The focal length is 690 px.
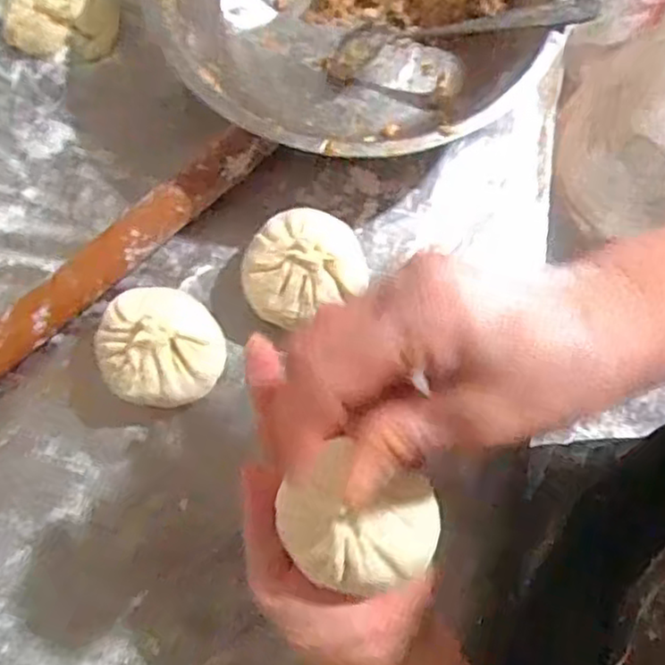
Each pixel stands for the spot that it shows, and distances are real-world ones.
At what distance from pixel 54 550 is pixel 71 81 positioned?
11.42 inches

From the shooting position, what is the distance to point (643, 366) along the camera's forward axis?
0.725 feet

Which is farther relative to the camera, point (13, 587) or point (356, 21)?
point (356, 21)

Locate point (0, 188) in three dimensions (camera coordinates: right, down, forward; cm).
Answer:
(-20.6, -9.0, 42.9)

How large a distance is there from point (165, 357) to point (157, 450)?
0.07 m

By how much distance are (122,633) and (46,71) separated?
0.35m

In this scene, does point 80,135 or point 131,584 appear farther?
point 80,135

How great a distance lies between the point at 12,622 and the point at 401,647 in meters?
0.22

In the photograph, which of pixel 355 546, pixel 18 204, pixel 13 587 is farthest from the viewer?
pixel 18 204

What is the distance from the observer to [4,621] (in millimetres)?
382

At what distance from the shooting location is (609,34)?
103.3 cm

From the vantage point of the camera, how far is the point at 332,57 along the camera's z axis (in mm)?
451

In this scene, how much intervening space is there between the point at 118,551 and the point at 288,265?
187mm

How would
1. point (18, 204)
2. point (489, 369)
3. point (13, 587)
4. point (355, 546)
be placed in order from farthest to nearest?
point (18, 204), point (13, 587), point (355, 546), point (489, 369)

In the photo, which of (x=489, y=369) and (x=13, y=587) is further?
(x=13, y=587)

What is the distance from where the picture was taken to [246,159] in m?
0.41

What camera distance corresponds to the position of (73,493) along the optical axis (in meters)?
0.39

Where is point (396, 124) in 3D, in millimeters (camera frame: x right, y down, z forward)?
(40, -130, 434)

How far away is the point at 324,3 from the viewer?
455mm

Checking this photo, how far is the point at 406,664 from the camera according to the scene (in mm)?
297

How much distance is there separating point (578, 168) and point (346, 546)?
562 mm

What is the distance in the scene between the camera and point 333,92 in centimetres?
44.4

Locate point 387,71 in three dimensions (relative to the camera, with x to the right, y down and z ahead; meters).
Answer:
(0.036, -0.170, 0.452)
